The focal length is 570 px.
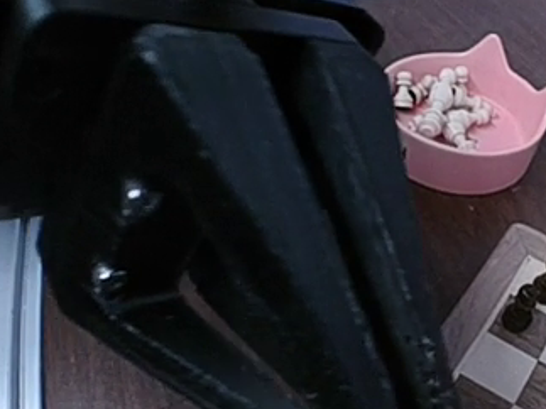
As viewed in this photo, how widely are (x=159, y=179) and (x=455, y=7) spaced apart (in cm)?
58.9

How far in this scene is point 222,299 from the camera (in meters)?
0.13

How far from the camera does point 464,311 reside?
28.2 centimetres

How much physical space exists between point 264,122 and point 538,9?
0.64 m

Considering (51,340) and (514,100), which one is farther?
(514,100)

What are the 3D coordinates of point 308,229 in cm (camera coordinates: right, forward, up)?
(0.5, 8.0, -0.3)

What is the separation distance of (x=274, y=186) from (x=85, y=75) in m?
0.03

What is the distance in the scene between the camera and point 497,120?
0.42 m

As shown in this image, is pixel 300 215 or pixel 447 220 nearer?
pixel 300 215

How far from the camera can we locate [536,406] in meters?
0.24

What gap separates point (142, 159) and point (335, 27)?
0.05 meters

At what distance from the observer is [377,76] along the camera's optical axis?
11.0 centimetres

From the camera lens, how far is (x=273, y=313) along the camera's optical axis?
7.9 centimetres

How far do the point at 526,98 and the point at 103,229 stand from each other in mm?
391

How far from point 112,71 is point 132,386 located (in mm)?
237

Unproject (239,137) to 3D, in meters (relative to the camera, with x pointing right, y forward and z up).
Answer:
(-0.005, 0.079, 0.009)

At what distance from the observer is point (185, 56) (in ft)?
0.26

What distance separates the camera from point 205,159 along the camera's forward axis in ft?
0.25

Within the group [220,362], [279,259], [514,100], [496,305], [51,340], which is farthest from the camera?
[514,100]

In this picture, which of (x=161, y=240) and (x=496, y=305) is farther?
(x=496, y=305)

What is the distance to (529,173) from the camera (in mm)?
394

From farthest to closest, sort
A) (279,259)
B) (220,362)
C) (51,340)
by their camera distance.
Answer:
(51,340), (220,362), (279,259)

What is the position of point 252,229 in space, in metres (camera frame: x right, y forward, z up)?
(-0.003, 0.076, -0.003)
